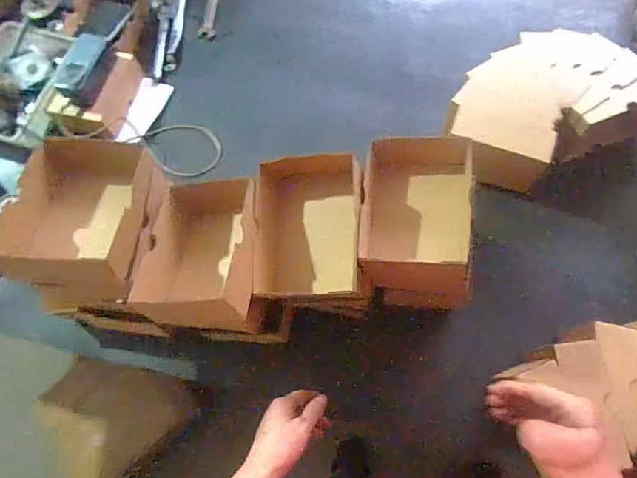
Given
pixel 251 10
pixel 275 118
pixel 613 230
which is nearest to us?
pixel 613 230

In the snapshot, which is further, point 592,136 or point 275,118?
point 275,118

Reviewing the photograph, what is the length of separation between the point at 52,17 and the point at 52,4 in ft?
0.10

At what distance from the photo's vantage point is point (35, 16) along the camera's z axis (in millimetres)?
985

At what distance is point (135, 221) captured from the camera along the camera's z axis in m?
0.51

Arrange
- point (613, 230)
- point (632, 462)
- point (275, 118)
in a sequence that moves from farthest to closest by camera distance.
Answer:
point (275, 118) > point (613, 230) > point (632, 462)

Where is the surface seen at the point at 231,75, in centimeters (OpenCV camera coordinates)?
(-18.5, -34.9, 95.2)

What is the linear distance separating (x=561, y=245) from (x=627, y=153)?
0.596 feet

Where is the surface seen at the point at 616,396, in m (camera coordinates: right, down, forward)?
(0.385, 0.203, 0.547)

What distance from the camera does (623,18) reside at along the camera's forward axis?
86.3cm

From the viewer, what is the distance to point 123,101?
2.898 feet

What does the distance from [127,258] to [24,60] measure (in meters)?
0.65

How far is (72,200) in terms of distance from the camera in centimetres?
55.0

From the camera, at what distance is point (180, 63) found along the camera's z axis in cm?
95.0

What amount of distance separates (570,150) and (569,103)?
9.0 cm

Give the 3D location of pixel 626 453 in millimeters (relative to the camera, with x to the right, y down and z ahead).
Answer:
(390, 271, 534)

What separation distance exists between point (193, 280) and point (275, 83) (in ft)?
1.73

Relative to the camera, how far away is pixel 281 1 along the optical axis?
1.02 m

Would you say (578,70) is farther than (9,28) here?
No

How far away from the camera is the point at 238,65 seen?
959 mm

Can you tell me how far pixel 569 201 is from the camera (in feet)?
2.33

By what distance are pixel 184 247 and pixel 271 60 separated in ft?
1.84

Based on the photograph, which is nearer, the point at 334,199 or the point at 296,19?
the point at 334,199
